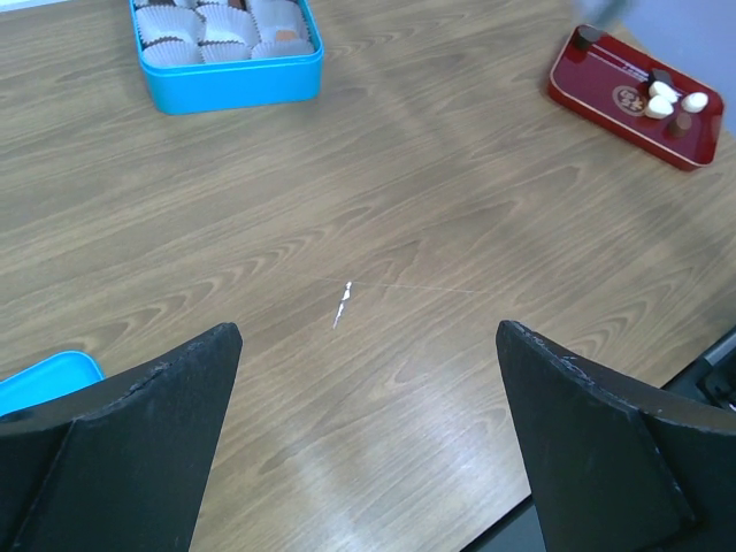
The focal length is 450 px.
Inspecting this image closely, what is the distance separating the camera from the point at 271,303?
41.5 cm

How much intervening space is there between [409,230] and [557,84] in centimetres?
33.1

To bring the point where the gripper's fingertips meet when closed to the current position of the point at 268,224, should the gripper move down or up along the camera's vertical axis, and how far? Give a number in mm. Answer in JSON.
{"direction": "up", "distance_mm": 72}

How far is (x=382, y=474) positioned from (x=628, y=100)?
597 millimetres

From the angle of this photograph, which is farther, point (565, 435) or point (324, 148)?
point (324, 148)

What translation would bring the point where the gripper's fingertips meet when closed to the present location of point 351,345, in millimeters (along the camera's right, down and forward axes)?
(-17, 43, 263)

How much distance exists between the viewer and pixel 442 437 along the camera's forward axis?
394 mm

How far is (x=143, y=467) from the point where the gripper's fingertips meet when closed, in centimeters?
7.8

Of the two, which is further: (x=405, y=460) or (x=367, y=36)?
(x=367, y=36)

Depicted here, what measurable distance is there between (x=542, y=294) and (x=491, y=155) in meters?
0.18

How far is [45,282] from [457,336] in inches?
14.66

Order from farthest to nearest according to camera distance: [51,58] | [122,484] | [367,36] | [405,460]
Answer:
[367,36] > [51,58] > [405,460] > [122,484]

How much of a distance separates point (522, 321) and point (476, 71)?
34.7cm

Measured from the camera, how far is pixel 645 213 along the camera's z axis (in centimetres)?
54.8

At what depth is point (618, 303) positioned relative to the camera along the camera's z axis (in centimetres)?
48.7

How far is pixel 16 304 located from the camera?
374 millimetres

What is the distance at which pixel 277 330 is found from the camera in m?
0.41

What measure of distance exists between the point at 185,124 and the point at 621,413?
503 millimetres

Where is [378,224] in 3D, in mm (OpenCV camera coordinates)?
(7, -57, 470)

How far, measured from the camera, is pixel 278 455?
0.36 meters

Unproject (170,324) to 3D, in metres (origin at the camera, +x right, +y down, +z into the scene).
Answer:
(-0.176, 0.040, 0.390)

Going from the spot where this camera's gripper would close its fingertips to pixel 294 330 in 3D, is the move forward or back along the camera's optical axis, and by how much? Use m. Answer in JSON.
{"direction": "forward", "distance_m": 0.259}

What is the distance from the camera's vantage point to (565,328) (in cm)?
46.1

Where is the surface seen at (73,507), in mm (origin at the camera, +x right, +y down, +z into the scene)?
(-45, 34, 67)

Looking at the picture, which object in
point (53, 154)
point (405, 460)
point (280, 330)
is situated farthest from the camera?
point (53, 154)

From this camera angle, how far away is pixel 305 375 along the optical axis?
1.294 ft
